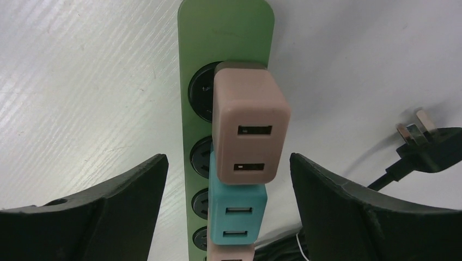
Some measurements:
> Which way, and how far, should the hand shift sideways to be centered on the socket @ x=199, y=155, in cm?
Left: 1.7 cm
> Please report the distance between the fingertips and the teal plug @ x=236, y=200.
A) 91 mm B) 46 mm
B
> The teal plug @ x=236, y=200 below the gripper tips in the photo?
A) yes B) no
A
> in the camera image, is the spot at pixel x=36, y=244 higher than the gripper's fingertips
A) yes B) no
B
